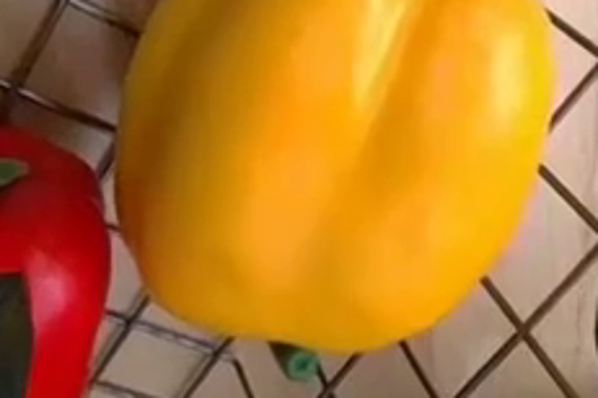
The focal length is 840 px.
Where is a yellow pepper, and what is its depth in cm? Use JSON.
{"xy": [335, 117], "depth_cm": 13.3}
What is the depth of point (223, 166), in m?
0.14
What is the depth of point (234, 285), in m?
0.14
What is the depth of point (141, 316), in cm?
23.6
